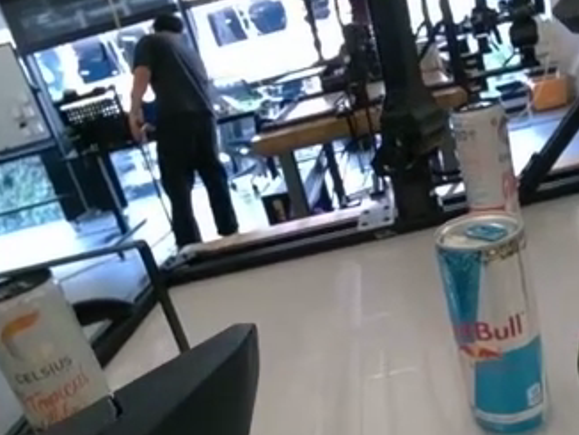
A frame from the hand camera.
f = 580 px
Operator: Should the aluminium beverage can at x=480, y=240 go down or up in the frame in order to reach the red-and-white can at x=480, y=135?
A) down
B) up
Robot: B)
Operator: To reach where the red-and-white can at x=480, y=135 sits, must the aluminium beverage can at x=480, y=240 move closer to the camera or farther from the camera?
A) farther
B) closer
Robot: A)
Operator: Would a finger opening of 7 cm be wide enough for the aluminium beverage can at x=480, y=240?
A) Yes
B) No
Robot: A)
Operator: Which way does the aluminium beverage can at x=480, y=240 need to move, left or right, to be horizontally centred in the photo?
A) right
B) left
Robot: B)
Operator: which direction does the red-and-white can at x=480, y=135 have to move sideways to be centered in the pic?
A) left
B) right
Robot: A)
